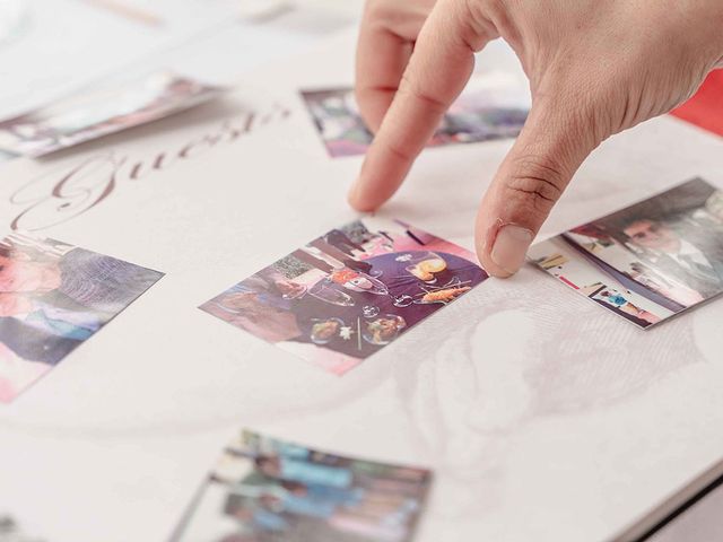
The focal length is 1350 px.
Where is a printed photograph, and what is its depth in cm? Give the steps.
Position in the image: (349, 290)
Opposite edges: (209, 313), (476, 259)
Span in pixels = sqrt((476 - 209)**2 + (313 - 259)**2) = 272 px
Actual span ~ 7.2 cm
Distance from the camera = focal length * actual span / span in pixels = 1350 * 7.2 / 272 = 35.7 cm
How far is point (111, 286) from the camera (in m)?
0.359
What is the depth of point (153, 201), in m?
0.399
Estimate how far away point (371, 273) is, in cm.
36.6
